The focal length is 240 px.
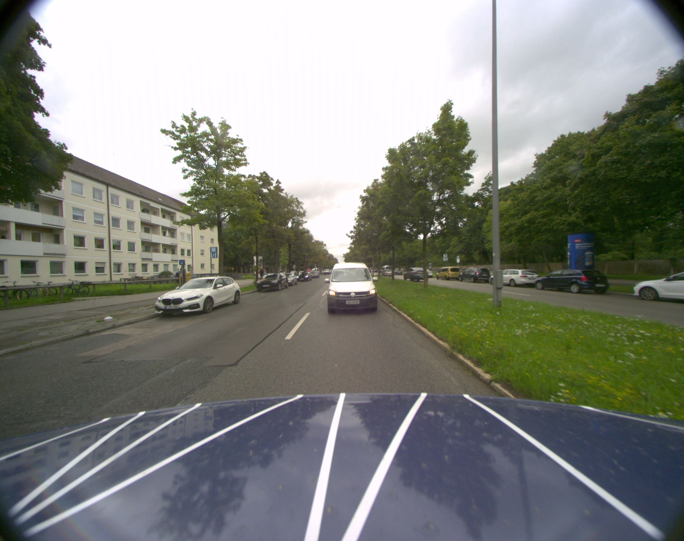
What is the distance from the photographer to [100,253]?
28.8m

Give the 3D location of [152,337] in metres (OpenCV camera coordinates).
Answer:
(-5.29, 1.78, 6.67)

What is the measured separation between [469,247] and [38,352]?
245 ft

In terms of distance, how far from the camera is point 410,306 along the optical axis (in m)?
8.11

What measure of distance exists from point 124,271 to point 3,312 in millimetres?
27349

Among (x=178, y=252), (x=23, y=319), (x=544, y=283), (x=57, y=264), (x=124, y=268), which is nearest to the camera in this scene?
(x=23, y=319)

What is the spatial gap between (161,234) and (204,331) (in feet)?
136

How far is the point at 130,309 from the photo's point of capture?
1094 cm

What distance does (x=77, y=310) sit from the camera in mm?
10297

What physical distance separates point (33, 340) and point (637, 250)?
7436cm

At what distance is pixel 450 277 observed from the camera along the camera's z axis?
31278 mm

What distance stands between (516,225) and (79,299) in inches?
1423

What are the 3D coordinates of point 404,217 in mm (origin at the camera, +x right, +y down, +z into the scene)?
(3207, -2944, 12637)

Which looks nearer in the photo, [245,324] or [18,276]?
[245,324]

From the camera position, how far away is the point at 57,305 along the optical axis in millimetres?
11402

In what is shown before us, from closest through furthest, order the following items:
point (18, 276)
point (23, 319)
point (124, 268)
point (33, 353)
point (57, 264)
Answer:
point (33, 353)
point (23, 319)
point (18, 276)
point (57, 264)
point (124, 268)

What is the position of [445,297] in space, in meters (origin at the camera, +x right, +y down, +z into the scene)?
(4.70, 1.09, 11.08)

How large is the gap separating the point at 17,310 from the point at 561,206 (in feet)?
118

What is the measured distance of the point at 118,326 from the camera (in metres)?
7.90

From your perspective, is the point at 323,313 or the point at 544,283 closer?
the point at 323,313

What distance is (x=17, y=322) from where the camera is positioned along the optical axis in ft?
26.5

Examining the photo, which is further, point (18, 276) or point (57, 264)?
point (57, 264)

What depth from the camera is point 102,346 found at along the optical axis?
5.96m
